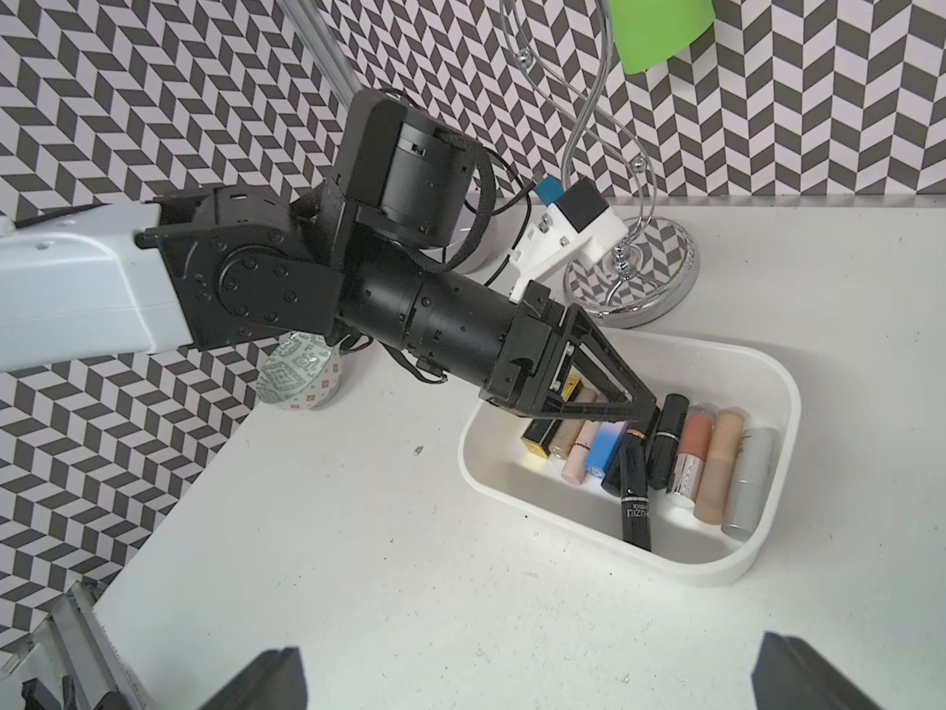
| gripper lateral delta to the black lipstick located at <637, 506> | Right: 0.10 meters |
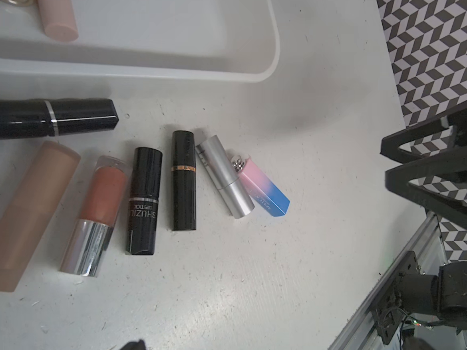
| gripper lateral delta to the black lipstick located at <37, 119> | Left: 0.14 meters |
